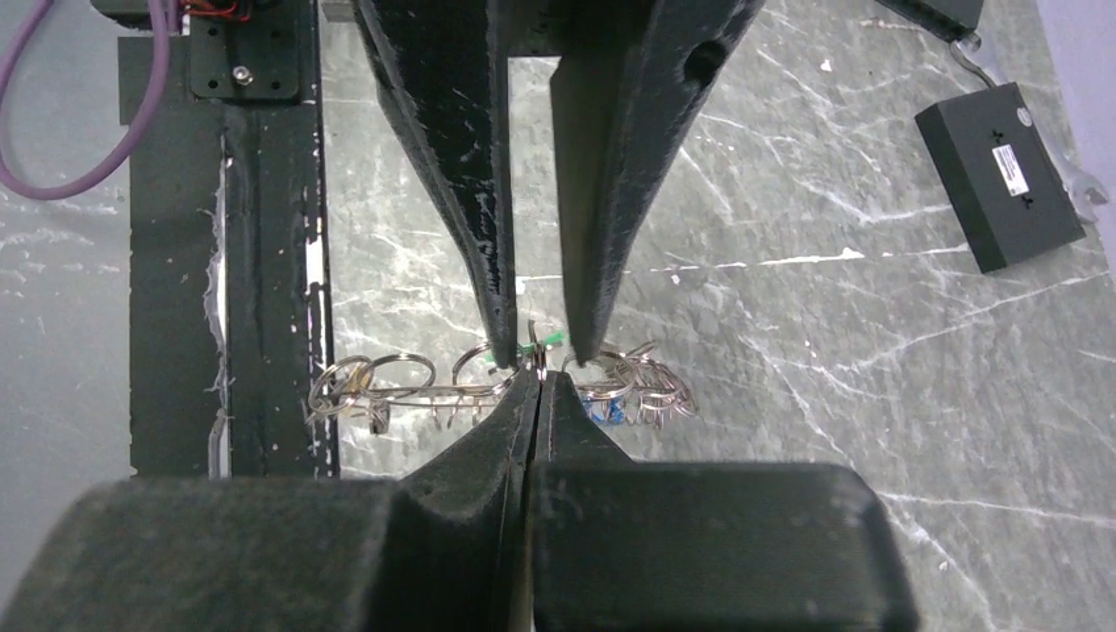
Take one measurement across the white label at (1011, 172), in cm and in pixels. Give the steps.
Actual size ≈ 4.6 cm
Endpoints: (1001, 147), (1020, 194)
Size in the image = √((1020 − 1001)² + (194 − 147)²) = 51 px
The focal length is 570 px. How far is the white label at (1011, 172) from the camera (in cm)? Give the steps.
Depth = focal length × actual size ÷ size in the image = 570 × 4.6 ÷ 51 = 51.4 cm
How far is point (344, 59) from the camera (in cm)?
42.5
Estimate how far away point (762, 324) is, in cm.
45.8
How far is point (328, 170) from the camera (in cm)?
40.9
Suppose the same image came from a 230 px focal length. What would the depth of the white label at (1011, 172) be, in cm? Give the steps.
Depth = focal length × actual size ÷ size in the image = 230 × 4.6 ÷ 51 = 20.7 cm
